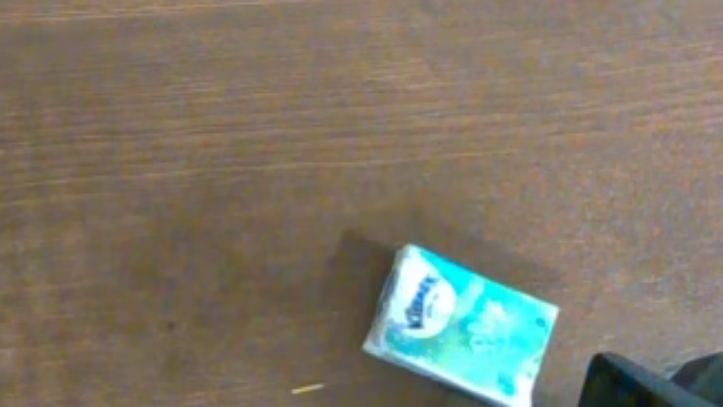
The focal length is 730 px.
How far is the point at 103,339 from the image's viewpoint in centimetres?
34.0

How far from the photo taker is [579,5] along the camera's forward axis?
18.01 inches

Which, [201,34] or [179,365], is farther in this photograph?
[201,34]

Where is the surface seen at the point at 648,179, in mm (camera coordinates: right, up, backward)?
(153, 15, -429)

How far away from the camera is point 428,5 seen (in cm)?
43.6

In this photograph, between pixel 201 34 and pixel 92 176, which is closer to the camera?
pixel 92 176

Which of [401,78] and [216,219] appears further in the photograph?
[401,78]

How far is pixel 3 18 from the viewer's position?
37.8cm

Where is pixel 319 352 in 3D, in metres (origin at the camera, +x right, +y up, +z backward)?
(-0.022, -0.072, -0.361)

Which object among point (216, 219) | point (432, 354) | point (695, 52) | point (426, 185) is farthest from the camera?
point (695, 52)

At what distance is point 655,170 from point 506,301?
0.136 m

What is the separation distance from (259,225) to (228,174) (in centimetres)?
3.2

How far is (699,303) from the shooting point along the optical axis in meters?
0.411

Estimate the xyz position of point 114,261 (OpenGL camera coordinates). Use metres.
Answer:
(-0.124, -0.030, -0.352)

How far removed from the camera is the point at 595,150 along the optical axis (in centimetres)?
42.8

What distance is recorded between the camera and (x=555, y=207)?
1.351ft

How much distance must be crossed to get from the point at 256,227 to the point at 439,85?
0.134m

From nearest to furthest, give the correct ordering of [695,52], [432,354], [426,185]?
[432,354]
[426,185]
[695,52]

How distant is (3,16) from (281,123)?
17.2cm

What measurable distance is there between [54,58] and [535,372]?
0.293 meters

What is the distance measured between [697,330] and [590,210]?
0.252 ft

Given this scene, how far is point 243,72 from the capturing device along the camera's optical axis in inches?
15.69

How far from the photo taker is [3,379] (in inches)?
12.76
